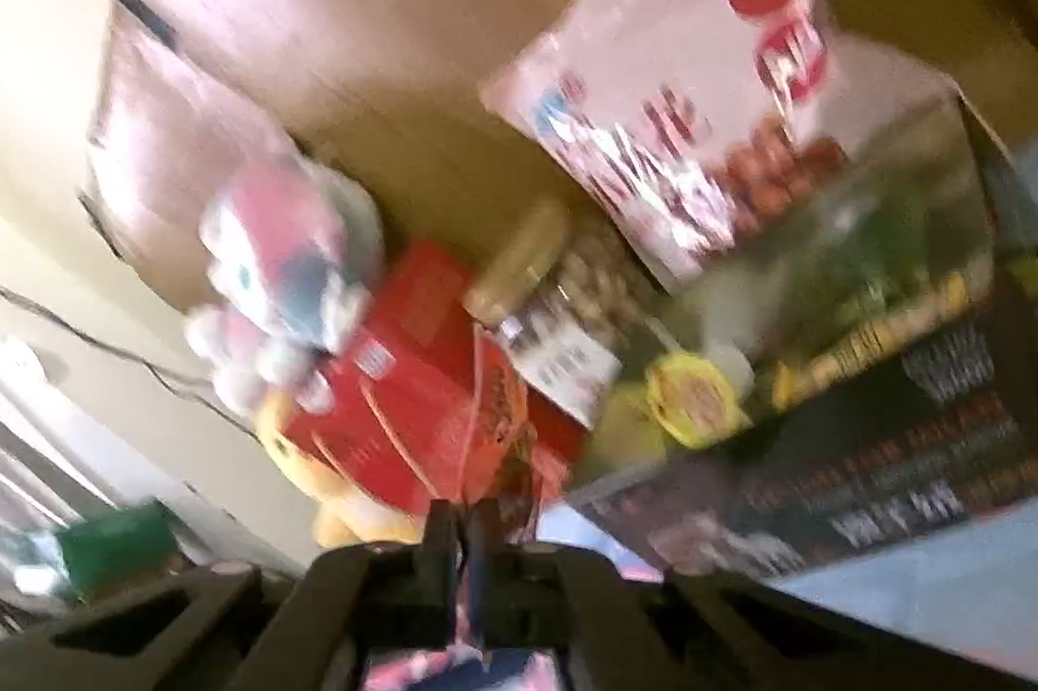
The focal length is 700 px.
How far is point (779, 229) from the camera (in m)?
0.280
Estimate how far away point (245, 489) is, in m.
0.896
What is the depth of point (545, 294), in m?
0.404
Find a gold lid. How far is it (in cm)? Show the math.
Position in the image: (542, 236)
Edges: (478, 320), (565, 208)
Apparent span = sqrt((565 - 478)**2 + (320 - 208)**2) = 142 px
Physical span ~ 8.4 cm
Distance = focal length * physical span / apparent span = 700 * 8.4 / 142 = 41.4 cm
